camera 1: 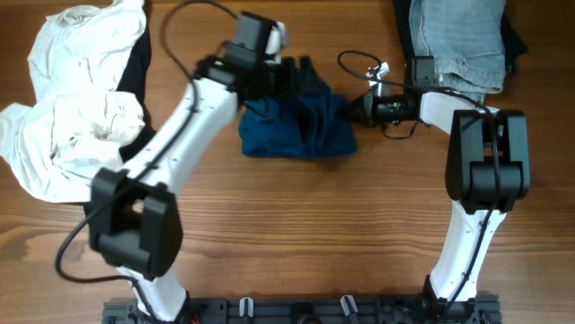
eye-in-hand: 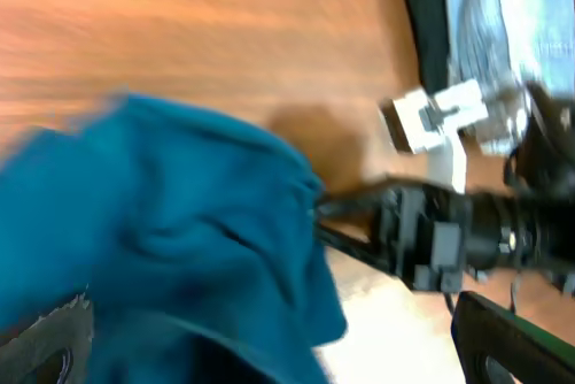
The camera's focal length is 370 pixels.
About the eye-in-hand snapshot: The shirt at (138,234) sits 16 centimeters from the gripper's fingertips.
